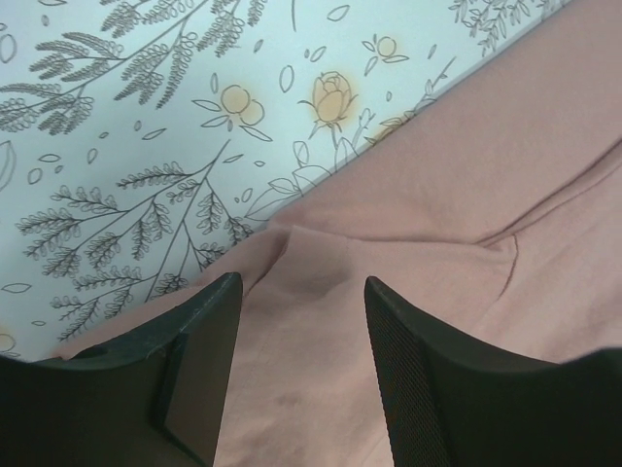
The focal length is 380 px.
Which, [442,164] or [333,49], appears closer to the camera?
[333,49]

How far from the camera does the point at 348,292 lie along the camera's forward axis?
179 millimetres

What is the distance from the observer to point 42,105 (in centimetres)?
13.1

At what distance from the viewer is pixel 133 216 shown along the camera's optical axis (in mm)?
151

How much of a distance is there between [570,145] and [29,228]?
0.245 meters

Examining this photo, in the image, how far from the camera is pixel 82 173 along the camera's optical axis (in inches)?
5.57

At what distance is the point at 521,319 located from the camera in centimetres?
22.4

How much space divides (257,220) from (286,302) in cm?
4.0

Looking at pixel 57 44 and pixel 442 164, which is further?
pixel 442 164

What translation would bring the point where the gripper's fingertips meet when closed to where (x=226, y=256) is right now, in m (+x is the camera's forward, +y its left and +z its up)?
(0.014, 0.031, 0.010)

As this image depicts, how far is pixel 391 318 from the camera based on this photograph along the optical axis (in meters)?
0.102

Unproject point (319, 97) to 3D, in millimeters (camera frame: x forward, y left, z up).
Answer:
(152, -6, 56)

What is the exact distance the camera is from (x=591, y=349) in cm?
25.0

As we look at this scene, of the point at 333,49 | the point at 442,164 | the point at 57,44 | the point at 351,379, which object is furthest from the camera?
the point at 351,379

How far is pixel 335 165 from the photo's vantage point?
16.4 cm

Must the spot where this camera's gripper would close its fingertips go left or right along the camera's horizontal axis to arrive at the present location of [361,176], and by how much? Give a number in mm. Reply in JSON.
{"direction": "right", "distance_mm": 27}

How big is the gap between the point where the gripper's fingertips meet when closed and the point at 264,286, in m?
0.024

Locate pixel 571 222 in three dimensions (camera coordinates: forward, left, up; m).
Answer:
(0.202, -0.144, 0.008)

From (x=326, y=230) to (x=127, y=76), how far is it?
0.321 feet

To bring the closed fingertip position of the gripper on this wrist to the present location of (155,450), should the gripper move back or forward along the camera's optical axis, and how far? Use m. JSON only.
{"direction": "back", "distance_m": 0.078}

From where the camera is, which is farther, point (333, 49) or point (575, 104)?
point (575, 104)

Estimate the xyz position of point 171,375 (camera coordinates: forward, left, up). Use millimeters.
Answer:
(74, 26, -27)

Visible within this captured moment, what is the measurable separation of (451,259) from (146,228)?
0.141 metres

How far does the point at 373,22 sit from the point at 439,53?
0.104ft

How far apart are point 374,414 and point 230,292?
141 mm

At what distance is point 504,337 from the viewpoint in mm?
226

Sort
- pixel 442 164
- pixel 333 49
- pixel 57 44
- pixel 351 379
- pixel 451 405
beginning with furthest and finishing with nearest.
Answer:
pixel 351 379
pixel 442 164
pixel 333 49
pixel 57 44
pixel 451 405
